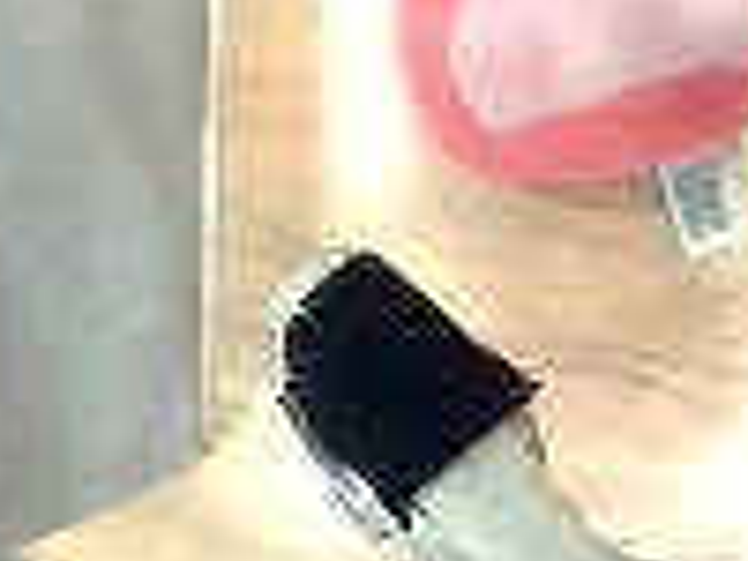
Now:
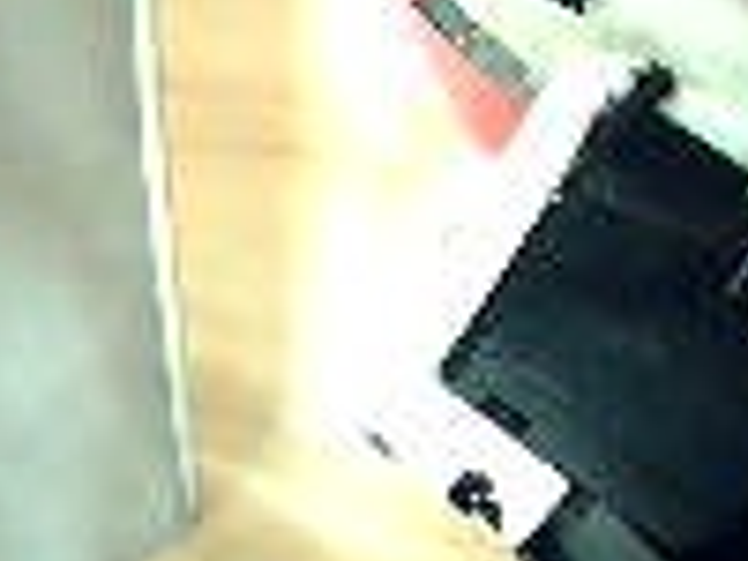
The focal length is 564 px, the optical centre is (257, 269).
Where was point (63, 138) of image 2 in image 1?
[163, 93]
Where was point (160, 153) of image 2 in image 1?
[218, 126]
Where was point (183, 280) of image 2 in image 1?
[223, 222]
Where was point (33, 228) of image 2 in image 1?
[138, 146]
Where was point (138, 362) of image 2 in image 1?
[185, 279]
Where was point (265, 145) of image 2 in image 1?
[300, 114]
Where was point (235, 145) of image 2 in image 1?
[277, 116]
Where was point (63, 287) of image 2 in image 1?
[148, 197]
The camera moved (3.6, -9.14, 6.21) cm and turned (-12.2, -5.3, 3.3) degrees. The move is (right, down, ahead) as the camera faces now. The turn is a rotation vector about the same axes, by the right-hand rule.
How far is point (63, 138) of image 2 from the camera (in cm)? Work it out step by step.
In image 1: (163, 93)
Lens distortion: too large to triangulate
Depth ≈ 17.7 cm
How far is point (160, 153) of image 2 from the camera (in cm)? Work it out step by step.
In image 1: (218, 126)
Lens distortion: small
Corrected for the turn = (218, 126) rotated by (12.2, 5.3, -3.3) degrees = (257, -9)
Disparity in y = -9 - 153 = -162 px
Pixels from centre = -9 - 269 = -278 px
Depth = (focal length * move down - pixels from centre * move ahead) / disparity = (564 * (-9.14) - (-278) * 6.21) / (-162) = (-5154.96 - (-1726.38)) / (-162) = -3428.58 / (-162) = 21.2 cm
